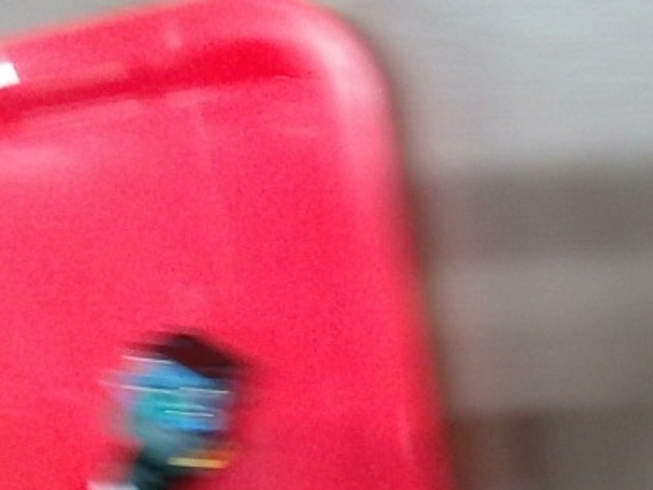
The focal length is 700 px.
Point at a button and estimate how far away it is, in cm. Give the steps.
Position in the image: (166, 420)
Opposite edges: (116, 412), (230, 438)
Apparent size = √((230 − 116)² + (438 − 412)²) = 117 px
Physical size ≈ 4.6 cm
Distance = focal length × physical size ÷ apparent size = 700 × 4.6 ÷ 117 = 27.5 cm
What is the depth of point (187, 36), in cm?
22.1
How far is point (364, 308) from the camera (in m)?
0.253
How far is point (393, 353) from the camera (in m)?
0.256
